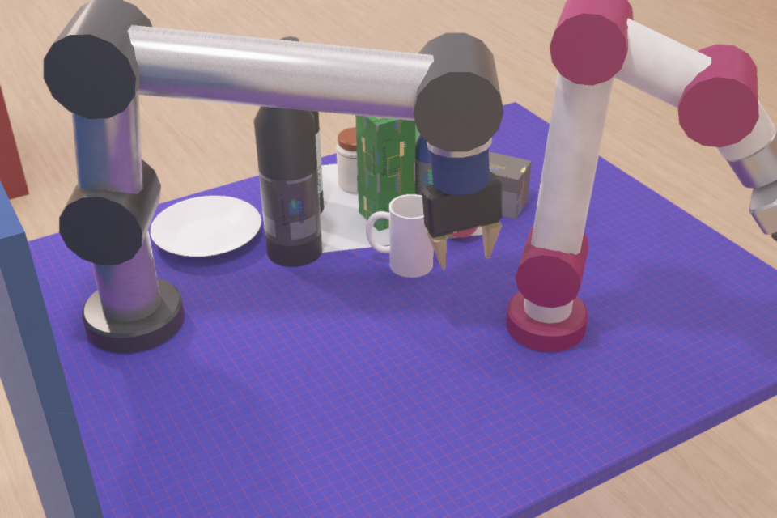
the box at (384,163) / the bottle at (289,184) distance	0.6 feet
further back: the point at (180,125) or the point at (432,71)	the point at (180,125)
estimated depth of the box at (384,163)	4.9 feet
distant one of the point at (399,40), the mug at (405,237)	the point at (399,40)
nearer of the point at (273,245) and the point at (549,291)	the point at (549,291)
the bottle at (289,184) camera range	4.6 feet
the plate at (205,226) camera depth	5.2 feet
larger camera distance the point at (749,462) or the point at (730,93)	the point at (749,462)
